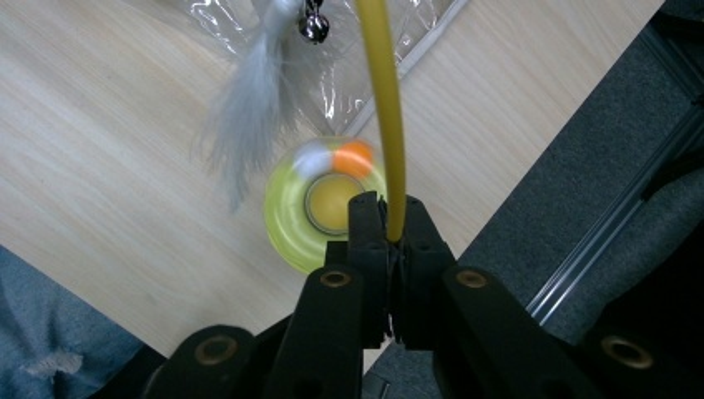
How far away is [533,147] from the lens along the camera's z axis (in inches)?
13.93

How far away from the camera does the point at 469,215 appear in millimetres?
347

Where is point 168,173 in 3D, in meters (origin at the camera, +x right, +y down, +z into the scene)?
(-0.153, -0.021, 0.302)

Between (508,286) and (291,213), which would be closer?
(291,213)

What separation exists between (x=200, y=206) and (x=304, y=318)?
0.899 ft

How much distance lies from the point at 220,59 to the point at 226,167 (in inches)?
3.57

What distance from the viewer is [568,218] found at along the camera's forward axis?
3.558 feet

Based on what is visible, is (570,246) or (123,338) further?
(570,246)

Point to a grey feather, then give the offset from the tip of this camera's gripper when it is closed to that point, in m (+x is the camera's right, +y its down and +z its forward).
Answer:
[251, 92], offset (-0.093, -0.096, 0.191)

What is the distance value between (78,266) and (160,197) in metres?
0.087

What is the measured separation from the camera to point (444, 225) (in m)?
0.343

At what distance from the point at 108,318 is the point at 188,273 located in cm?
9.8

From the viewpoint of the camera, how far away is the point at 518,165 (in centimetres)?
35.2

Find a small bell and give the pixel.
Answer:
(312, 27)

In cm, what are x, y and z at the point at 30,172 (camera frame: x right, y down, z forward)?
(-25.6, -2.2, 28.6)

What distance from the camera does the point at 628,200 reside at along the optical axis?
110.9 centimetres

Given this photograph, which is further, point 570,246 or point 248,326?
point 570,246

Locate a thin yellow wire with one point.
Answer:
(382,100)

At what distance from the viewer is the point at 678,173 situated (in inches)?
41.62

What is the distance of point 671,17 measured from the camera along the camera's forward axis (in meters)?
1.046
